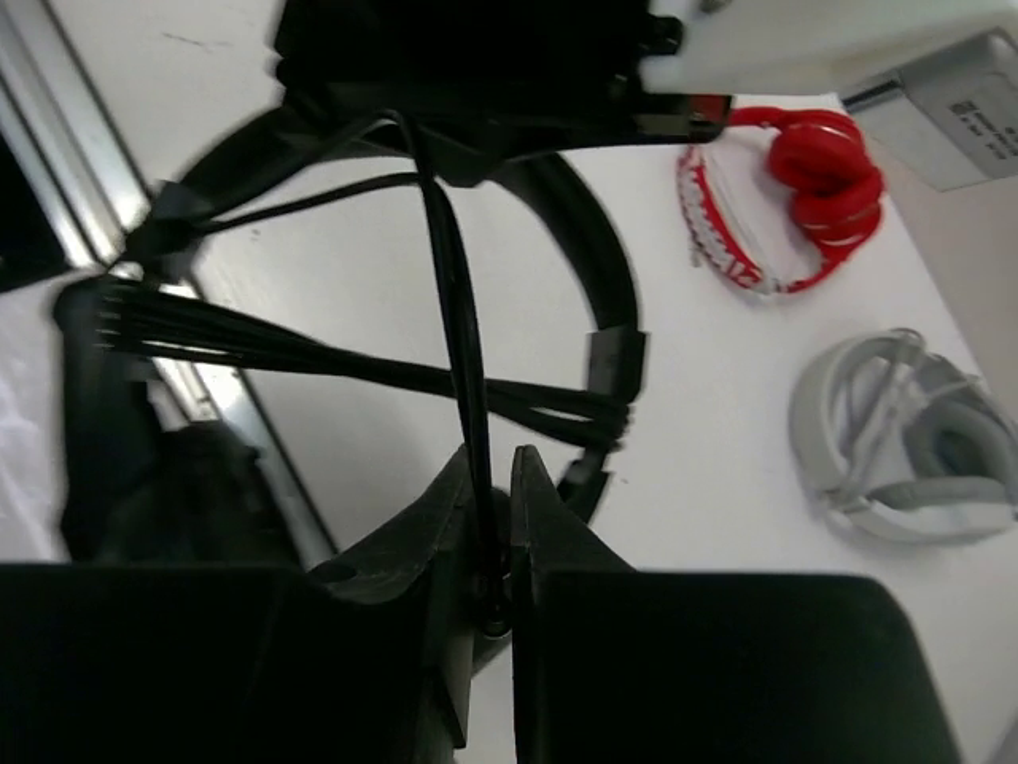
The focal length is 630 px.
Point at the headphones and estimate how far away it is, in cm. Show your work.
Pixel: (959, 441)
Edge pixels: (903, 330), (903, 541)
Apparent size = 541 - 330 = 211 px
Physical size ~ 19.6 cm
Depth = focal length * physical size / apparent size = 630 * 19.6 / 211 = 58.5 cm
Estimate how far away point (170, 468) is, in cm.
16.6
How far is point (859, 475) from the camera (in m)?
0.52
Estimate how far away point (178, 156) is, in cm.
39.8
